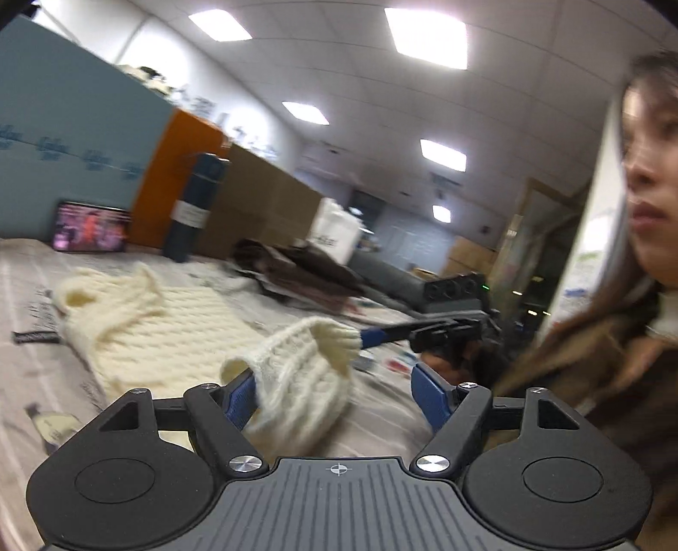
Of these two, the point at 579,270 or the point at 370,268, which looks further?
the point at 370,268

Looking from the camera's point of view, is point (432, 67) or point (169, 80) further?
point (169, 80)

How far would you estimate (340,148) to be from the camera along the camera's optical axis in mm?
5609

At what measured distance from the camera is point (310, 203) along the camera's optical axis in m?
0.95

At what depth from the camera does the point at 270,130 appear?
497.5 cm

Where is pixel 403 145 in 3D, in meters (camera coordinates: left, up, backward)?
(-0.935, 1.889, -4.266)

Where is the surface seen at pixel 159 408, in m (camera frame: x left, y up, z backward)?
(0.054, -0.039, -0.078)

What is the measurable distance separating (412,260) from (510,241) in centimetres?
263.8

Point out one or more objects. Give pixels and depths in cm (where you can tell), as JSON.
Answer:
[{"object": "cream cable-knit sweater", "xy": [168, 323]}, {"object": "dark blue flask", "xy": [196, 208], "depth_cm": 55.9}, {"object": "phone", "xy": [91, 227], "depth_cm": 37.4}, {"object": "printed cloth-covered table", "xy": [22, 297]}]

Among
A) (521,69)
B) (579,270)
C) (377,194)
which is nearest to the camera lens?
(579,270)

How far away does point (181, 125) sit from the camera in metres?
0.52

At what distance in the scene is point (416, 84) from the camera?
264.9 centimetres

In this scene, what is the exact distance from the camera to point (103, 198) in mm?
392

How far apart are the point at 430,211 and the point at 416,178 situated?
673 mm

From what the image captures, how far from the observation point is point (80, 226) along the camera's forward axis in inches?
13.84

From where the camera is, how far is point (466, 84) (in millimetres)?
2261

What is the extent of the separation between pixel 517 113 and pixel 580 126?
604mm

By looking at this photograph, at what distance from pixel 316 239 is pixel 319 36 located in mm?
2570
